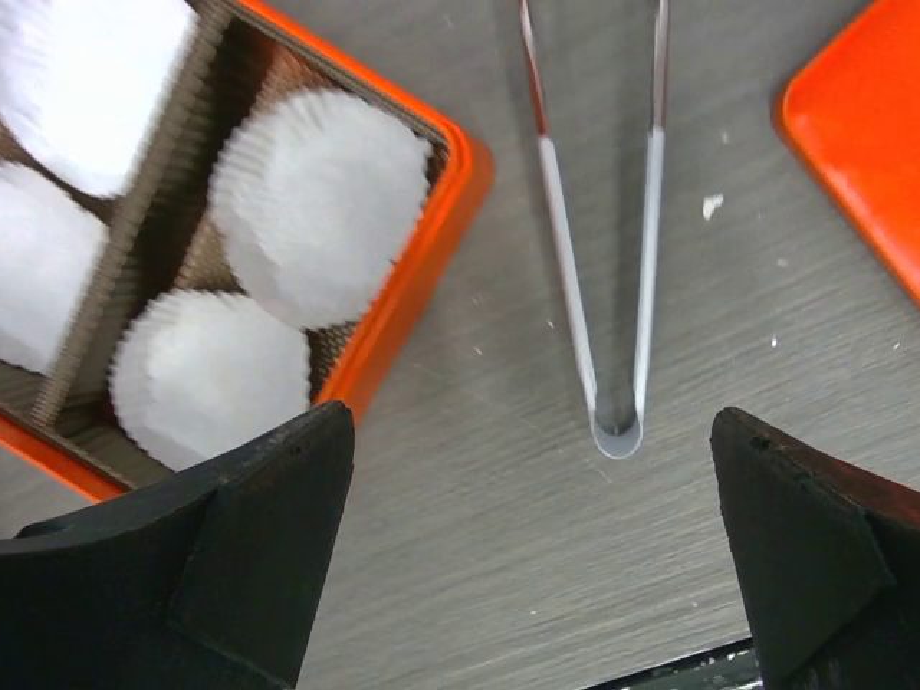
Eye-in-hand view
| remaining end effector advance to the paper cup near (17, 240) | 5 inches |
| the paper cup near (17, 240) lateral offset relative to the gripper | 9 inches left |
